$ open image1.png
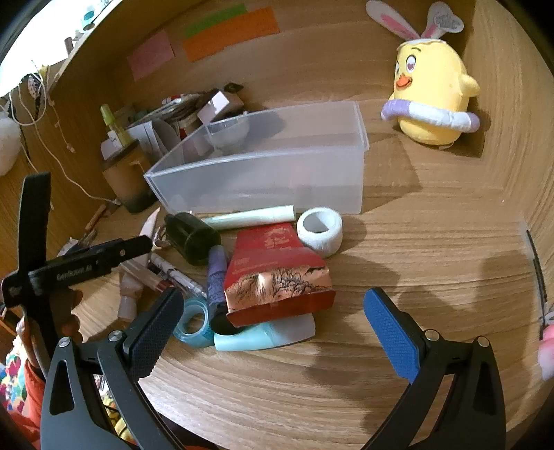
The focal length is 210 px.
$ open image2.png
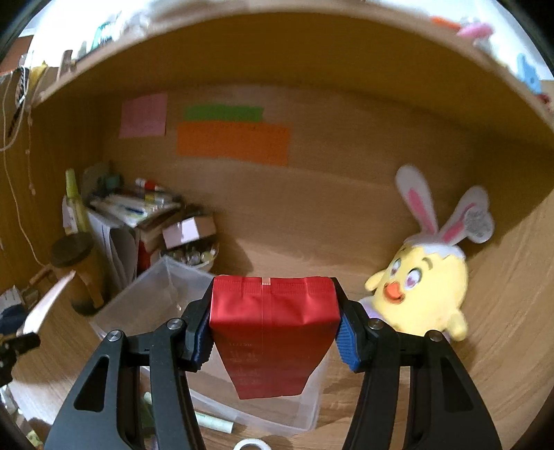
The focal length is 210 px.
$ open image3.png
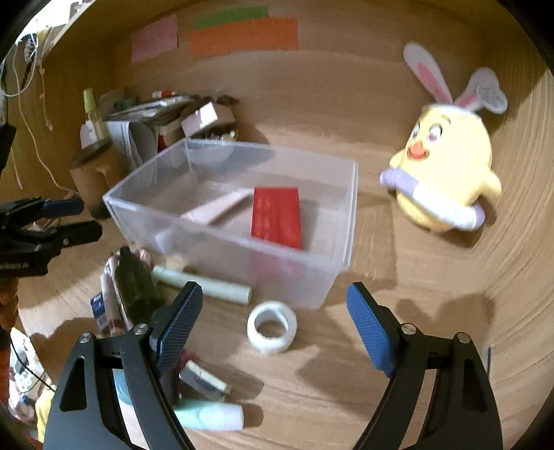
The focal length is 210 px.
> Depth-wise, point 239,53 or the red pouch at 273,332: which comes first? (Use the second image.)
red pouch at 273,332
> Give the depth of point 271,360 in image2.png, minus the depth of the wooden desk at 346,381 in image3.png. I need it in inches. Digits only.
-1.4
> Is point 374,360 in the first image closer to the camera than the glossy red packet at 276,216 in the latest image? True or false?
true
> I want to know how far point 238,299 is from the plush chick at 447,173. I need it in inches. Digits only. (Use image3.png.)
10.2
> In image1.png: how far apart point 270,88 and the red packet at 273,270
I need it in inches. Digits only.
15.8
